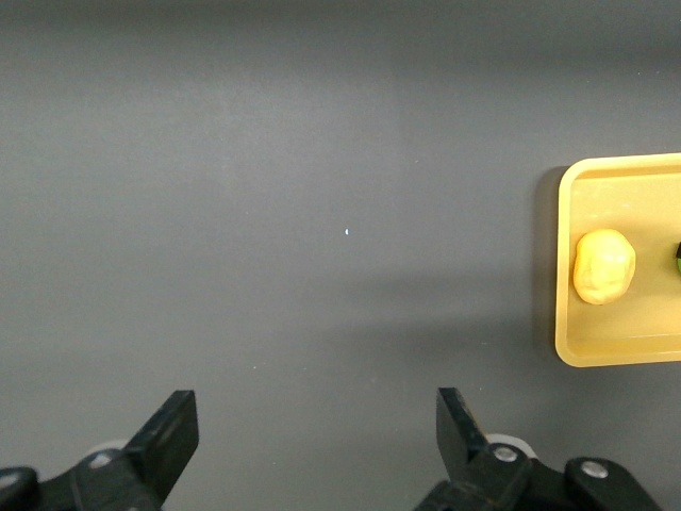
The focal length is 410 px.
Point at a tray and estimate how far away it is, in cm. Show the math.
Location: (628, 194)
Endpoints: (618, 158), (618, 363)
Span in pixels = 363 - 158 = 205 px
Actual span ≈ 26.1 cm
Distance = focal length · actual span / span in pixels = 410 · 26.1 / 205 = 52.2 cm
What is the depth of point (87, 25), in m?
0.482
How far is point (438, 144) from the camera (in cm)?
50.8
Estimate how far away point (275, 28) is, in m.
0.486
